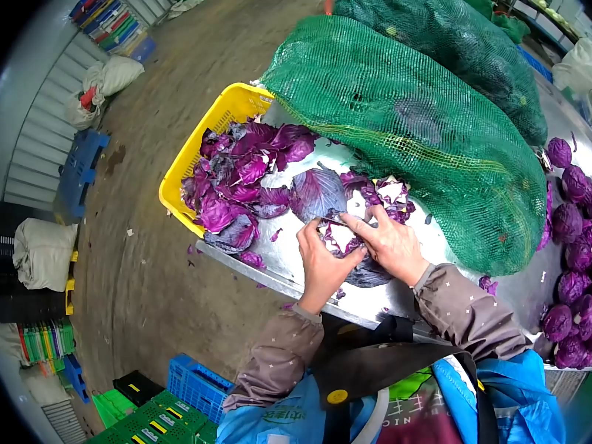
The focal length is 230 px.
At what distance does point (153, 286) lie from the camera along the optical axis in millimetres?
1390

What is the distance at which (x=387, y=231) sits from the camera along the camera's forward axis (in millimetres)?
314

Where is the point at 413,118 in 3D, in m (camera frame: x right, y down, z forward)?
(0.211, -0.192, 0.343)

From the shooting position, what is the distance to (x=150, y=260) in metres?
1.433

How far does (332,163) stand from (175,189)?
0.733 m

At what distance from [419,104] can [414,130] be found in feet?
0.223

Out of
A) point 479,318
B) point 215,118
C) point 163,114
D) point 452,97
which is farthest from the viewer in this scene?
point 163,114

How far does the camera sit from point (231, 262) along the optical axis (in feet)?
1.509

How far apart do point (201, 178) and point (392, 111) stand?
803 mm

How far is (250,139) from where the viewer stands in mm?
528

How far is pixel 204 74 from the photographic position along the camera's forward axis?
5.056 ft

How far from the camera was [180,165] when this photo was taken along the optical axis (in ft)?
2.743

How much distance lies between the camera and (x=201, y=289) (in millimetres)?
1336

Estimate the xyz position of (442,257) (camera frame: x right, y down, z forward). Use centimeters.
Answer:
(31.2, 7.6, 41.0)

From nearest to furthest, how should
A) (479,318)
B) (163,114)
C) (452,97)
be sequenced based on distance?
(479,318), (452,97), (163,114)

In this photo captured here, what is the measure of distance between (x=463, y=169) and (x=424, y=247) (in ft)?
0.632

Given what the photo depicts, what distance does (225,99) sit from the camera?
2.709 feet

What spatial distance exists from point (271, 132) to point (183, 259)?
1.242m

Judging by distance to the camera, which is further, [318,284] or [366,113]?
[366,113]

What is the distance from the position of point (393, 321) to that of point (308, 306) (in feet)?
0.589

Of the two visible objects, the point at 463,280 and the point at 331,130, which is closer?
the point at 463,280

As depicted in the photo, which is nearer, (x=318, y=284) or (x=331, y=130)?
(x=318, y=284)

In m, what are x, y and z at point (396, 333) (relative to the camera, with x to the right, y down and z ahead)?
(0.179, 0.203, 0.346)
